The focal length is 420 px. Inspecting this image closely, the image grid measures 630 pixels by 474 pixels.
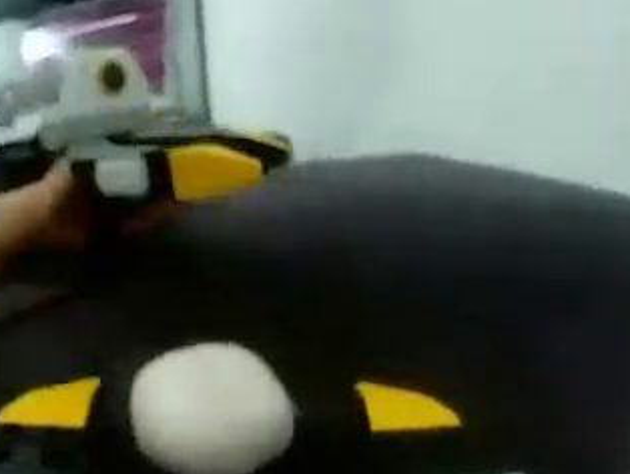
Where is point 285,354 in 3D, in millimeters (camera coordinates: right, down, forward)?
(-12, 53, 186)

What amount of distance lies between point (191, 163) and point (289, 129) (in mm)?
1160

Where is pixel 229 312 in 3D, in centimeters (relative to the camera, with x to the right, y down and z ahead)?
(-4.5, 4.1, 22.4)

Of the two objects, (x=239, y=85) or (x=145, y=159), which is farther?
(x=239, y=85)

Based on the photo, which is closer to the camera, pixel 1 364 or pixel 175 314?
pixel 1 364

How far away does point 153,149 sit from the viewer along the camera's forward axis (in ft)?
0.712

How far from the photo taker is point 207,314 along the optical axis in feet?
0.729

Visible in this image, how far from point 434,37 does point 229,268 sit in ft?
2.076

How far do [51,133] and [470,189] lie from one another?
1.452ft

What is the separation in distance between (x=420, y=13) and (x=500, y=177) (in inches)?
14.75

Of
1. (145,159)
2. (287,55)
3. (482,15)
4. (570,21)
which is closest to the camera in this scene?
(145,159)

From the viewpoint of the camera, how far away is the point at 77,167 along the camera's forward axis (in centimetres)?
23.2

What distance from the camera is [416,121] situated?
0.813 meters

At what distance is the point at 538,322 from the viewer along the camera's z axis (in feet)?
0.645

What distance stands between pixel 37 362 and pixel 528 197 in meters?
0.470

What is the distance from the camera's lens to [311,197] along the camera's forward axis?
478 mm

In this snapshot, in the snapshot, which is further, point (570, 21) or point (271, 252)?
point (570, 21)

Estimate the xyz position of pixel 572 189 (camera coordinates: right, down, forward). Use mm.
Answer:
(330, -48, 465)

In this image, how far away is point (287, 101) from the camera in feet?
4.243

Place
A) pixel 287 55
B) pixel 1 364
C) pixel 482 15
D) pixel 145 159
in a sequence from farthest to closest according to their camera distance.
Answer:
1. pixel 287 55
2. pixel 482 15
3. pixel 145 159
4. pixel 1 364

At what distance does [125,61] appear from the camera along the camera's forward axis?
252mm

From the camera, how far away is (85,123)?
9.28 inches

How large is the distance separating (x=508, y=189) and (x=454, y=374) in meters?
0.378
